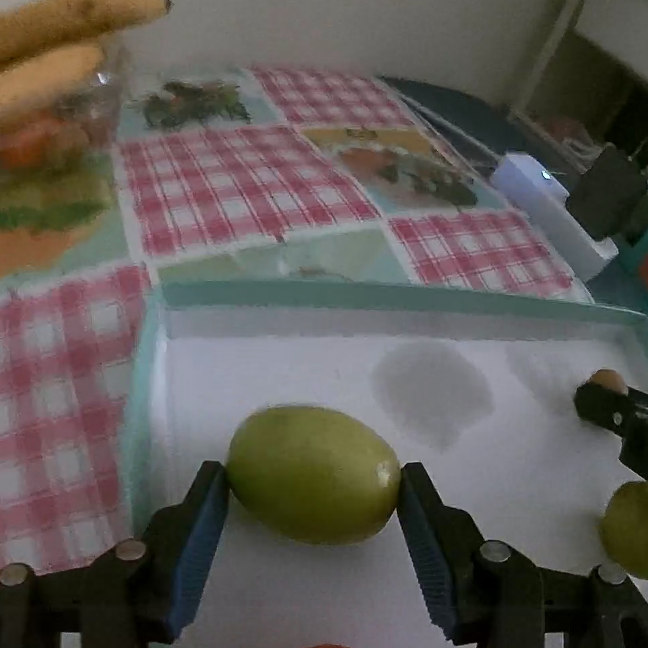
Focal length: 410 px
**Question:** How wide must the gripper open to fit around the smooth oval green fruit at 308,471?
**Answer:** roughly 4.8 centimetres

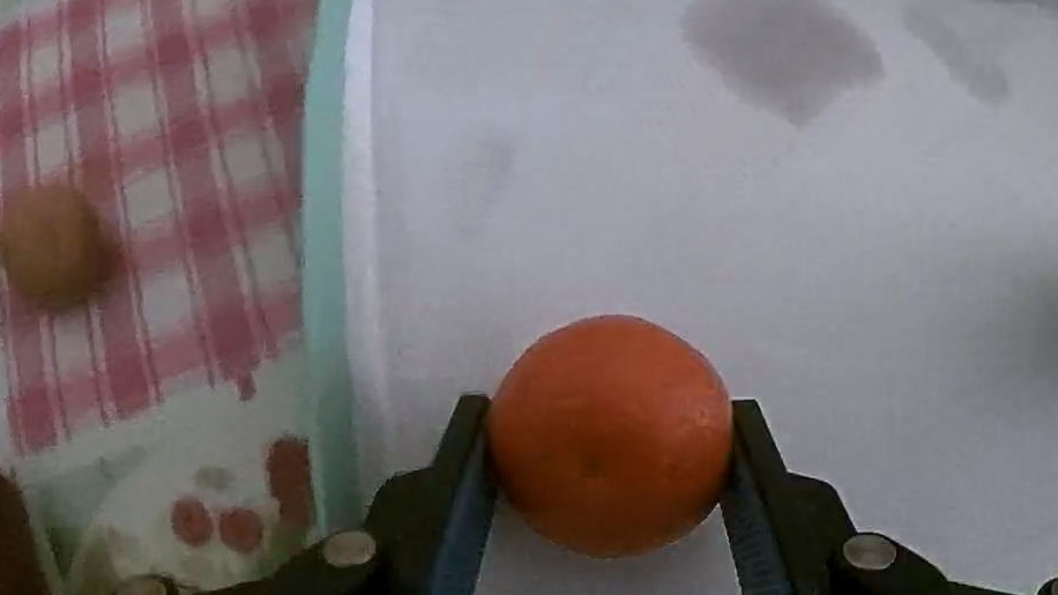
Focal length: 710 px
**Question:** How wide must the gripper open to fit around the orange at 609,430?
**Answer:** roughly 3.8 centimetres

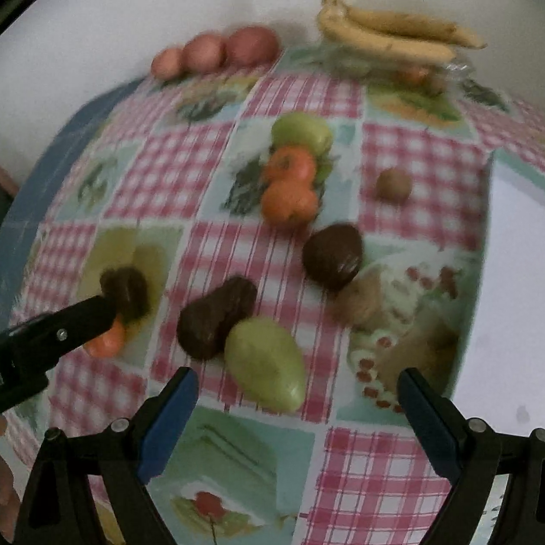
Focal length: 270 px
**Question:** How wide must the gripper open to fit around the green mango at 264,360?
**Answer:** roughly 3.6 centimetres

